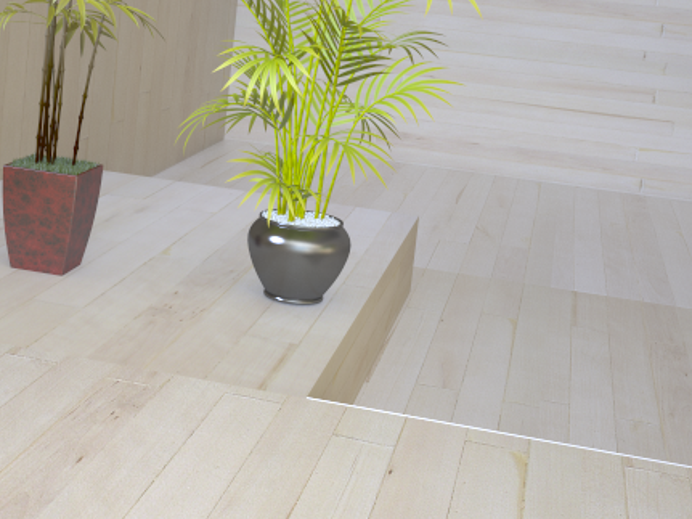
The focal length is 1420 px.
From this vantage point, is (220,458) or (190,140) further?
(190,140)

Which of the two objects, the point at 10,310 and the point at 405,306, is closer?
the point at 10,310

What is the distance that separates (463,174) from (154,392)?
16.1ft

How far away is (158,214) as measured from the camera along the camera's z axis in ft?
14.5

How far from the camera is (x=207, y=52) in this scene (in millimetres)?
7186

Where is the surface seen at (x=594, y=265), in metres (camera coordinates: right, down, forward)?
(0.96, 0.02, 5.71)

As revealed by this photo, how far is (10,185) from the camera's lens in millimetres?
3505

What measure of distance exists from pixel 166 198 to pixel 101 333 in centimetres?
159

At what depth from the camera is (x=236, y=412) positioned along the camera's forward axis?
9.05ft

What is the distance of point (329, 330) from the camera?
11.1 feet

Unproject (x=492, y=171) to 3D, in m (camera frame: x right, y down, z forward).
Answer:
(0.77, -0.47, 7.64)

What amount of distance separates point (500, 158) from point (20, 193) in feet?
14.6

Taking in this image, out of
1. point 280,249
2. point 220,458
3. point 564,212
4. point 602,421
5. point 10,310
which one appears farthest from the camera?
point 564,212

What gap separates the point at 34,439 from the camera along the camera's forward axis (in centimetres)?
248

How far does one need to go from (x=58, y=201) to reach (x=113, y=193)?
1164 millimetres

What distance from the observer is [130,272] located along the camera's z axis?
145 inches

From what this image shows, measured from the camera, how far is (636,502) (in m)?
2.59

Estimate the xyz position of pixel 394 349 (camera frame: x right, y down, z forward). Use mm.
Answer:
(136, 259, 4252)

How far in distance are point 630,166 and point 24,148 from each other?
3.72 meters

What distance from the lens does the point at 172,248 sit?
13.1ft

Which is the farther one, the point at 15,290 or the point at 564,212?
the point at 564,212

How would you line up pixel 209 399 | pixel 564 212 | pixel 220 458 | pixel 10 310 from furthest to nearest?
pixel 564 212, pixel 10 310, pixel 209 399, pixel 220 458

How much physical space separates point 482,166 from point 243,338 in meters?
4.56
